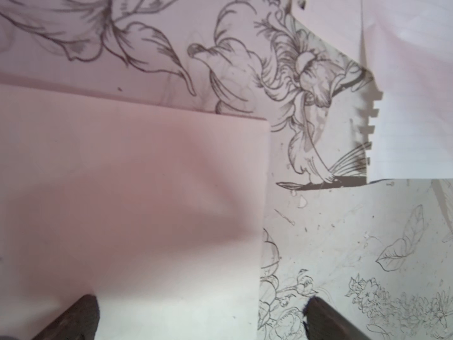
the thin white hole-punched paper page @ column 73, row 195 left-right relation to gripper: left
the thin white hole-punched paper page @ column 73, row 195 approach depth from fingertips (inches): 0.6
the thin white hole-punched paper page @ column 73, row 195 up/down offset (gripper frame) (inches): 1.8 up
